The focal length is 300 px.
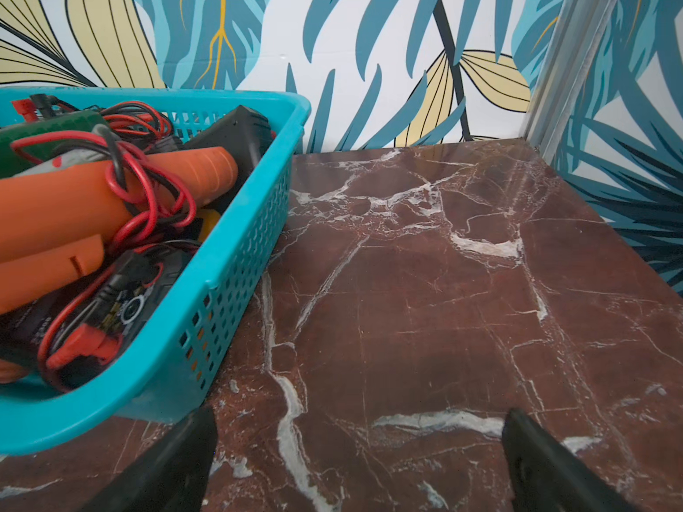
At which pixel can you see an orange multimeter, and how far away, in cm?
[52, 213], 12.4 cm

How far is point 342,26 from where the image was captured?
350mm

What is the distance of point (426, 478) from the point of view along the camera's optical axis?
0.530 feet

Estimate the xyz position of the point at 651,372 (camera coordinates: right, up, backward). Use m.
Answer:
(0.206, -0.073, -0.188)

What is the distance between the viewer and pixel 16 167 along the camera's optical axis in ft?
0.592

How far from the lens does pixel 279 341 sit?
0.223m

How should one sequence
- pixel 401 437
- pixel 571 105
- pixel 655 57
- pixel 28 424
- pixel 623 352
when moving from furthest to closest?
pixel 571 105 → pixel 655 57 → pixel 623 352 → pixel 401 437 → pixel 28 424

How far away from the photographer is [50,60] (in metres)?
0.360

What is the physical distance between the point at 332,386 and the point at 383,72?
0.361 m

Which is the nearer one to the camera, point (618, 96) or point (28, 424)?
point (28, 424)

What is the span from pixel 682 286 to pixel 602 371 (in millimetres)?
173

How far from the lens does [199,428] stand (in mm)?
89

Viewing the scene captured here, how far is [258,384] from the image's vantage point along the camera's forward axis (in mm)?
203

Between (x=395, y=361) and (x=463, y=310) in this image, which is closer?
(x=395, y=361)

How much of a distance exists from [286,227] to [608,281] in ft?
0.960

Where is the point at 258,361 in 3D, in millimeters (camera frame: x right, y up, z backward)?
(-59, -70, -214)

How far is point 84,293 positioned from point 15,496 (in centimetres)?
12.7

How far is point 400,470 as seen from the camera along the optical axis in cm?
16.5
